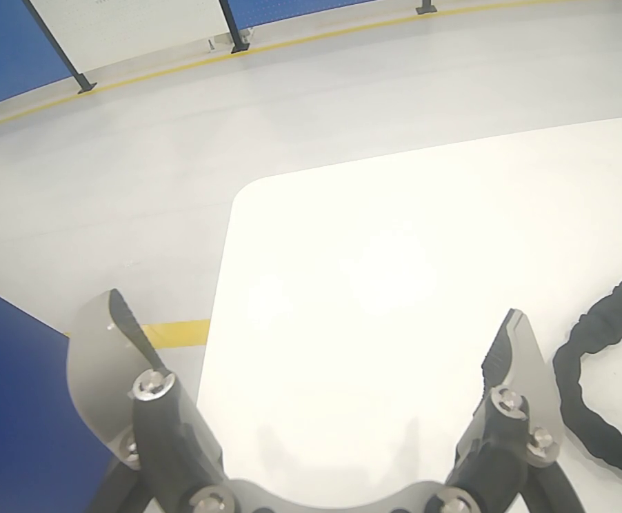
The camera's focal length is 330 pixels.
From the camera, how far is the point at (392, 37) (feet)? Digits only. 7.8
Taking depth into account, what's the distance between the point at (307, 47) and the point at (297, 2) (feet)? Digits only. 1.2
Which is nearer in depth, the point at (234, 308) or the point at (207, 13)? point at (234, 308)
Depth to the point at (307, 47), please. I need it in feet. Digits only. 8.5
I'm trying to tell which is farther from the camera, the point at (337, 125) or the point at (297, 2). point at (297, 2)
Report the depth value at the point at (193, 245). I need it in feet. Digits only. 4.9
